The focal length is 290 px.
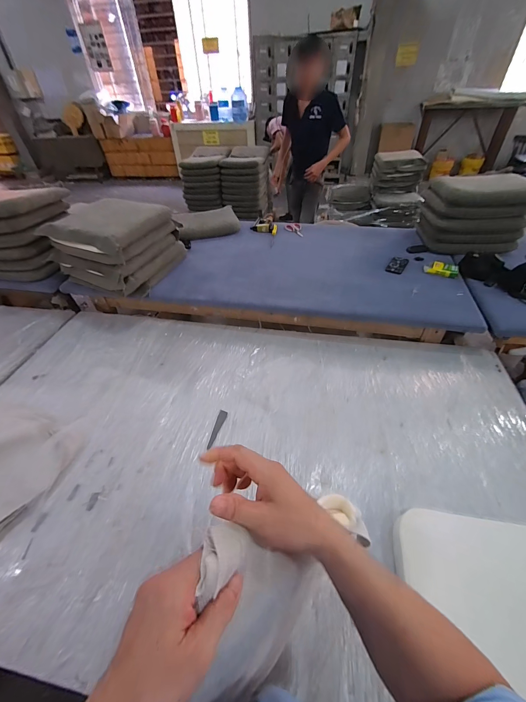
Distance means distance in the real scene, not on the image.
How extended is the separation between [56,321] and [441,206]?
2.053 m

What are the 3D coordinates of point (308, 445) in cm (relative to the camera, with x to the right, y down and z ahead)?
(15.2, 31.4, 97.0)

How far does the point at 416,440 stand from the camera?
3.157ft

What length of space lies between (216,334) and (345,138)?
1814 millimetres

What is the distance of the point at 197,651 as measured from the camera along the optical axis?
0.242m

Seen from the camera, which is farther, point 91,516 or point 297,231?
point 297,231

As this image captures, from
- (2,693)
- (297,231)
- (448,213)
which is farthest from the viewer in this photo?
(297,231)

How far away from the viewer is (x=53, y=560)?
76.3cm

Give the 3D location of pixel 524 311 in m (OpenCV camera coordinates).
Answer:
(1.100, -0.167, 1.233)

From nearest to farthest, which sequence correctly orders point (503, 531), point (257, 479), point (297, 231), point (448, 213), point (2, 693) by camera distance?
point (257, 479)
point (503, 531)
point (2, 693)
point (448, 213)
point (297, 231)

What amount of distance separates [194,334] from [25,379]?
71.5cm

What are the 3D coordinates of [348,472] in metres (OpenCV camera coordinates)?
(0.262, 0.371, 0.896)

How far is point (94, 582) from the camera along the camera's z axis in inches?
28.42

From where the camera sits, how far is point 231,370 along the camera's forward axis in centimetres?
122.1

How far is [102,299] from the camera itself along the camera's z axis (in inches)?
61.01

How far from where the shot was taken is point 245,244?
1.801 m

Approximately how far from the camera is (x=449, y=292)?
1.313 meters

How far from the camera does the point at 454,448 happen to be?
94.5 centimetres

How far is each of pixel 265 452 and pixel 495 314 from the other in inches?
44.96

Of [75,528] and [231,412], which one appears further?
[231,412]

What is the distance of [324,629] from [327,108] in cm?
261.1

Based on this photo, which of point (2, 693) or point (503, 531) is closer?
point (503, 531)

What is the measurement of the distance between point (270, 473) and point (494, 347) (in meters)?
1.323
